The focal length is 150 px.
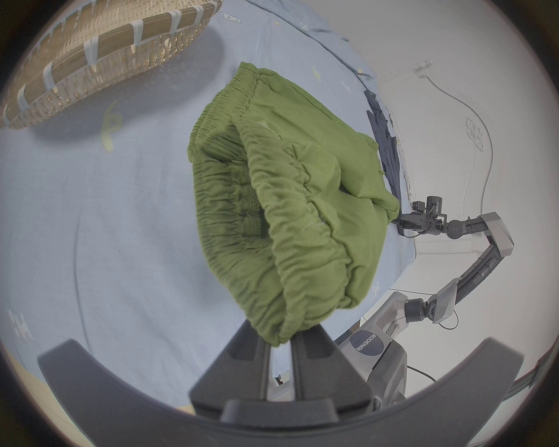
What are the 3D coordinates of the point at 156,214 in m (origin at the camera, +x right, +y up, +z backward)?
(-0.095, 0.007, -0.097)

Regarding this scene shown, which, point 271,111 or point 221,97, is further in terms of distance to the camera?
point 271,111

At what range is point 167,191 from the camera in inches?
4.05

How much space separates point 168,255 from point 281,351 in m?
0.167

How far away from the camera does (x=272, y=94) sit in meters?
0.164

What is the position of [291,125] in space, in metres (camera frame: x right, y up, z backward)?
(0.015, 0.121, -0.166)

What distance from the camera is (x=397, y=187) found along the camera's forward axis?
20.32 inches

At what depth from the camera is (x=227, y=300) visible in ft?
0.397

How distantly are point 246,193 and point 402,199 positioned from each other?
80.7 centimetres

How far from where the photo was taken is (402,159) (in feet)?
2.584

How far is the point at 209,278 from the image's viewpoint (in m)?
0.115

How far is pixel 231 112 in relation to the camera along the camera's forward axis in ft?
0.376

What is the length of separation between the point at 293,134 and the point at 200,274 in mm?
181

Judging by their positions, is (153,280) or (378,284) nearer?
(153,280)

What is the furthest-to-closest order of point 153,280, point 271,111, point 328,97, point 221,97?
point 328,97
point 271,111
point 221,97
point 153,280

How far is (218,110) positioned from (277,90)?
0.116 metres

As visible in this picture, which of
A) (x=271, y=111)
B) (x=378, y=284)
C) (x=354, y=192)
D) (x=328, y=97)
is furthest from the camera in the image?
(x=378, y=284)

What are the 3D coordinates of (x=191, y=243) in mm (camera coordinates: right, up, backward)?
(-71, -16, -111)

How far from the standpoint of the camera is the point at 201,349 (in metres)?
0.098

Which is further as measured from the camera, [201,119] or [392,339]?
[392,339]

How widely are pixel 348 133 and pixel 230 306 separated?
0.317m

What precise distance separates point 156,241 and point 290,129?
0.181 m

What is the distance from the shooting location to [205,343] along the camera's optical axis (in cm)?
10.2
